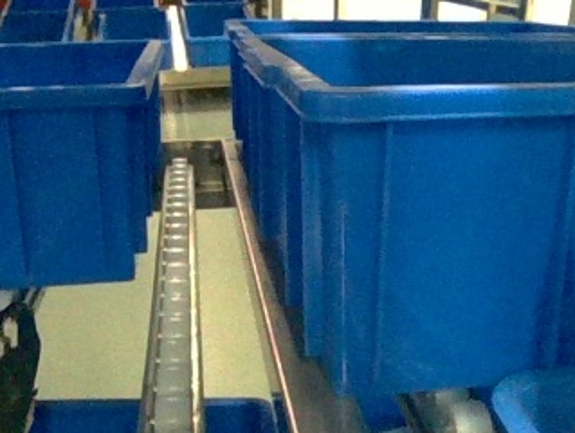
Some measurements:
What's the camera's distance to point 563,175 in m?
0.375 m.
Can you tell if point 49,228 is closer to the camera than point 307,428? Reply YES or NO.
NO.
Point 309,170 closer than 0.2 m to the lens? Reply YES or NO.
NO.
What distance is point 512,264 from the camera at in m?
0.389 m.
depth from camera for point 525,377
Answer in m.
0.403 m.
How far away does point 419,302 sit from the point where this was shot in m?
0.388 m.
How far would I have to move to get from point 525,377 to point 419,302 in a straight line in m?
0.075 m.
